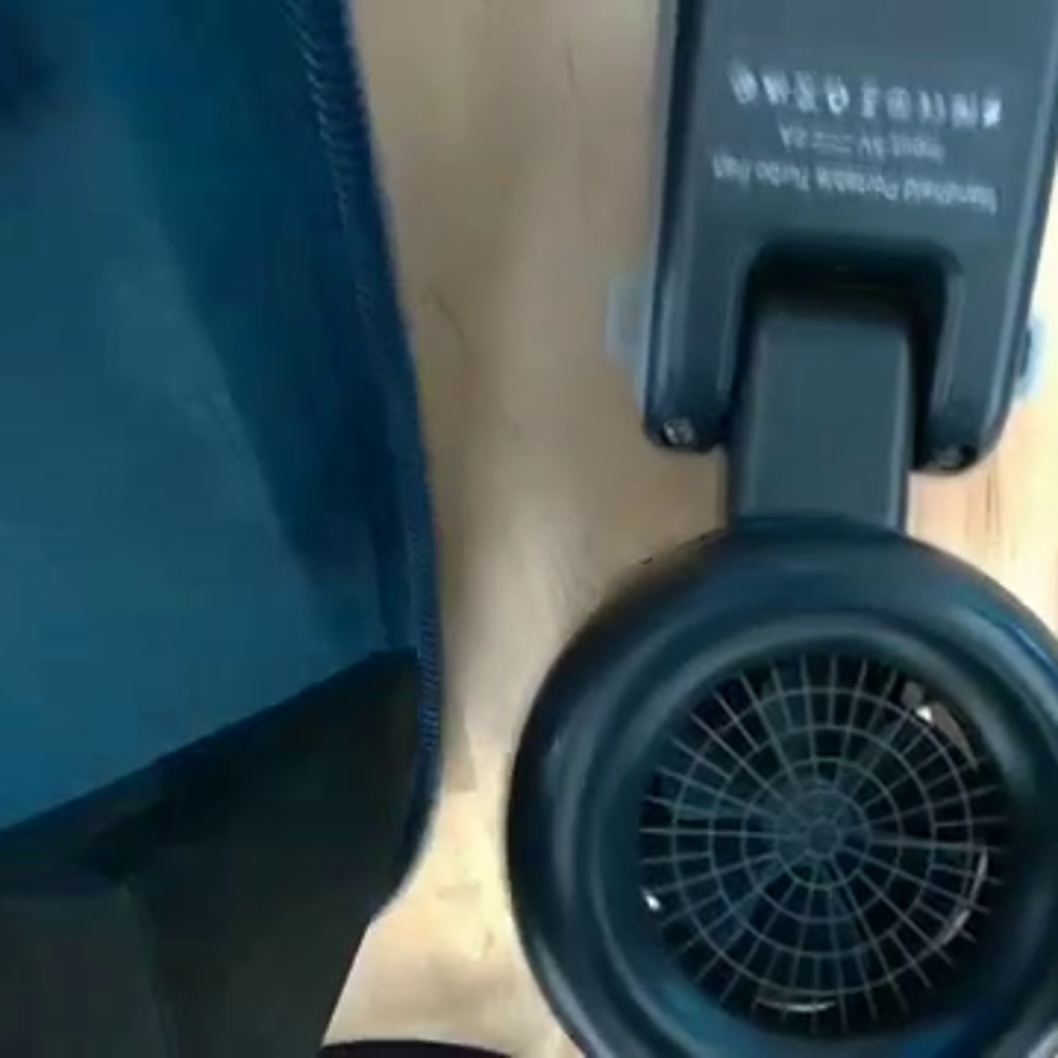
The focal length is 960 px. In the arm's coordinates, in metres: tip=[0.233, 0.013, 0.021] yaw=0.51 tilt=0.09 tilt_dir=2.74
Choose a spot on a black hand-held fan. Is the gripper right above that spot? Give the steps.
Black hand-held fan: at (815, 794)
Going straight down, the gripper lands at: (749, 704)
Gap right in the image: about 0.005 m
Gap up in the image: about 0.005 m, after correcting for the viewing angle (in raw pixels, the point is below the landing spot)
Image right, in the arm's axes = (cos(yaw), sin(yaw)) = (cos(0.51), sin(0.51)) = (0.873, 0.488)
Image up, in the arm's axes = (-sin(yaw), cos(yaw)) = (-0.488, 0.873)
Move = gap right * image right + gap up * image up = 0.005 * (0.873, 0.488) + 0.005 * (-0.488, 0.873) = (0.002, 0.007) m
New position = tip + move = (0.233, 0.013) + (0.002, 0.007) = (0.235, 0.020) m
Length of the move = sqrt(0.002^2 + 0.007^2) = 0.007 m
Lined up (within 0.02 m)? 0.007 < 0.02, so yes
